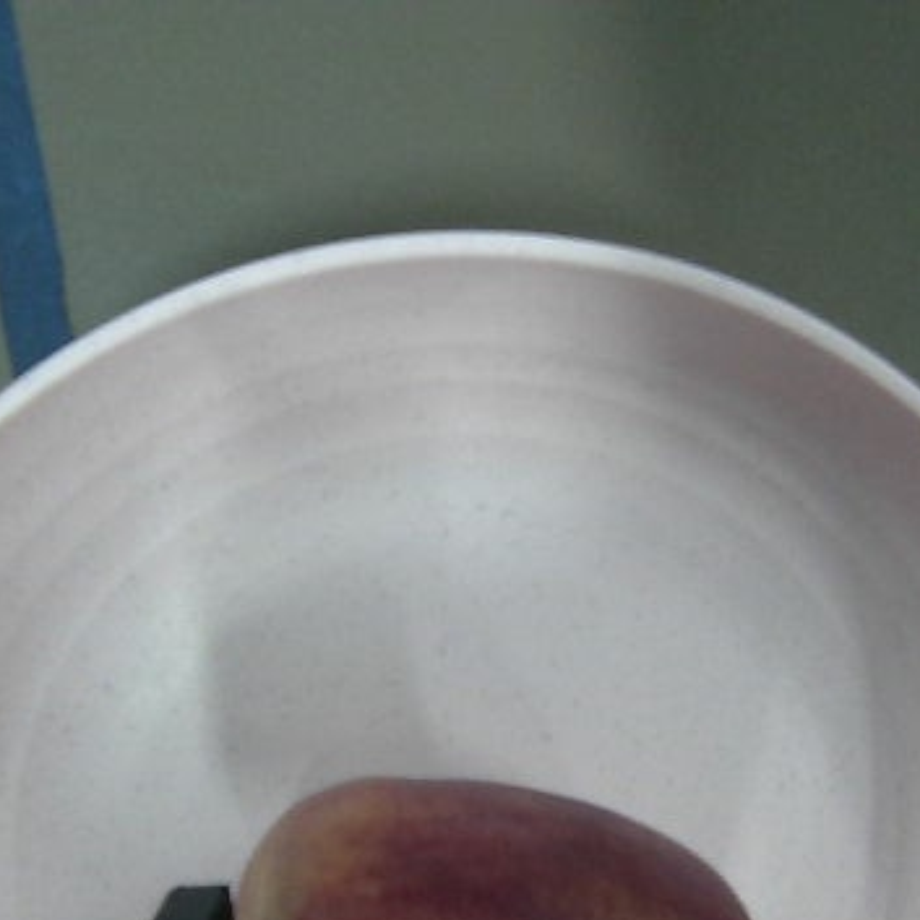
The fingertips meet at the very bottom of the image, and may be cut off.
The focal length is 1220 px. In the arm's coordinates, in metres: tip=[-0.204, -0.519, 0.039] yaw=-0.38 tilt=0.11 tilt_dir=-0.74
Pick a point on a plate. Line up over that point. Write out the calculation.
Plate: pixel (556, 514)
Spot straight below the gripper: (599, 917)
Offset right in the image ≈ -0.001 m
Offset up in the image ≈ 0.047 m
Image right, in the arm's axes = (cos(yaw), sin(yaw)) = (cos(-0.38), sin(-0.38)) = (0.929, -0.371)
Image up, in the arm's axes = (-sin(yaw), cos(yaw)) = (0.371, 0.929)
Move = offset right × image right + offset up × image up = -0.001 × (0.929, -0.371) + 0.047 × (0.371, 0.929) = (0.017, 0.044) m
New position = tip + move = (-0.204, -0.519) + (0.017, 0.044) = (-0.187, -0.475) m
Length of the move = √(0.017² + 0.044²) = 0.047 m
Lined up before moving (within 0.02 m)? 0.047 ≥ 0.02, so no
